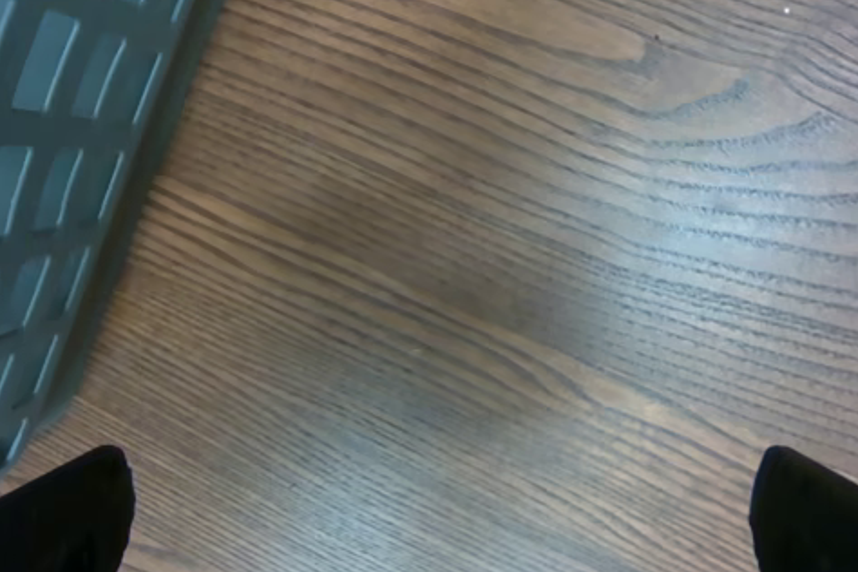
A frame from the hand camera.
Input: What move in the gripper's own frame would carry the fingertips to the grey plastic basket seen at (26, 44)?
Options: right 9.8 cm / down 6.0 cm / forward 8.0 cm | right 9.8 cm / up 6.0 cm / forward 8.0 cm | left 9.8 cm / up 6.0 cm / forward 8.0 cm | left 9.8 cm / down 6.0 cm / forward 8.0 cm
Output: left 9.8 cm / up 6.0 cm / forward 8.0 cm
